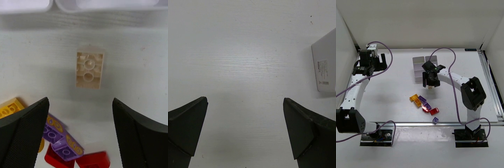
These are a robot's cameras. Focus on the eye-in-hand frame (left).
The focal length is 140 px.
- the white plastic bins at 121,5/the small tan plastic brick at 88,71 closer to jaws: small tan plastic brick
